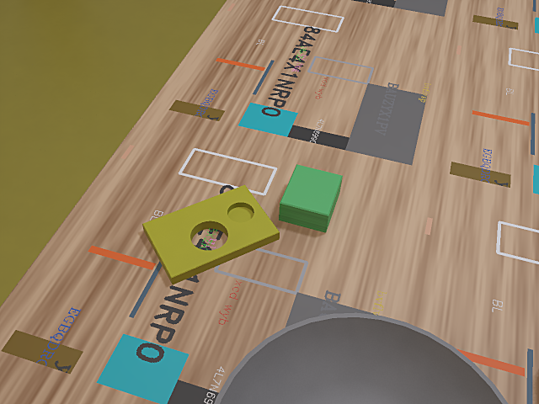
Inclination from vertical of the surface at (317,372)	53 deg
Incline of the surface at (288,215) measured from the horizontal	90 deg
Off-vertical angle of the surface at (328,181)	90 deg
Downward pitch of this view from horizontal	48 deg
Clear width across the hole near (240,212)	2.1 cm
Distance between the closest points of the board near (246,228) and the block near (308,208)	0.9 cm
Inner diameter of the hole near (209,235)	2.8 cm
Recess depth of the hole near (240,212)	0.5 cm
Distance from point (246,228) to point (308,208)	4.9 cm
